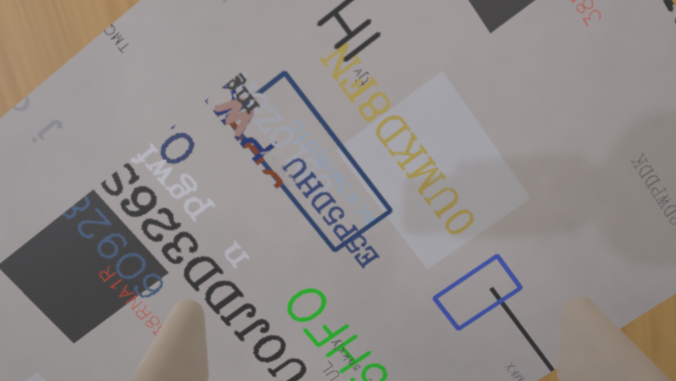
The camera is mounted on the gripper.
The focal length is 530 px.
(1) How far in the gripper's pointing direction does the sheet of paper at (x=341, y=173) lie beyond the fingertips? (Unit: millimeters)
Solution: 85 mm
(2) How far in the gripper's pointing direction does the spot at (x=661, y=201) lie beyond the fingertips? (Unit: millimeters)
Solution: 88 mm
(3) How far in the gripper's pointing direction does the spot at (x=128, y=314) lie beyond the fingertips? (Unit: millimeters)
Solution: 84 mm
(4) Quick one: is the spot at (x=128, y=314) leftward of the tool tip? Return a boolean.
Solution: true
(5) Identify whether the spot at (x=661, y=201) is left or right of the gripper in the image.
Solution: right
